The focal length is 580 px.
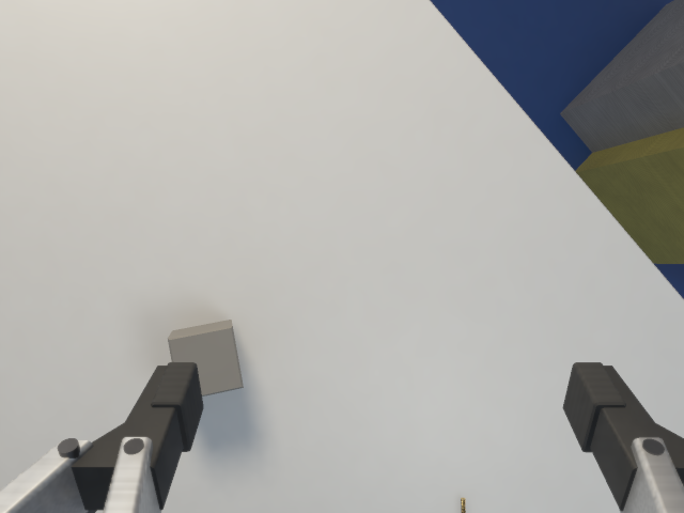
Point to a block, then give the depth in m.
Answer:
[210, 355], 0.311 m

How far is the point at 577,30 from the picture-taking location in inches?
54.89

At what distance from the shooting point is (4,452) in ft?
1.056

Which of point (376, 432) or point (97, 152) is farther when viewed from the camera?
point (376, 432)

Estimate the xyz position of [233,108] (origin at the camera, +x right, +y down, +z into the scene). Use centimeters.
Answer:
(-6.4, -8.8, 34.7)

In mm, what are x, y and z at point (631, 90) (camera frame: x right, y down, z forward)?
(571, -328, 1153)

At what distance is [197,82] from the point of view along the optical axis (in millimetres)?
343

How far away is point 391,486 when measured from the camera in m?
0.367

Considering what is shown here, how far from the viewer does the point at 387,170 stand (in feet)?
1.202

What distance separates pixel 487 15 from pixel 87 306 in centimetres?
126.7

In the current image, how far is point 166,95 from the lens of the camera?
0.339 m

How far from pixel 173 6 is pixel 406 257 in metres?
0.203

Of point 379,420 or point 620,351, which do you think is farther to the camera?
point 620,351

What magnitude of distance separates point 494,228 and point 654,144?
37.82 inches

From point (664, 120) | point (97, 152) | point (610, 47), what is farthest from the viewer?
point (610, 47)

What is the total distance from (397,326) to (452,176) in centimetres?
10.2

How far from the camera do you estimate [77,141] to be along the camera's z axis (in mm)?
329

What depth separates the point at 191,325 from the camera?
0.342 m
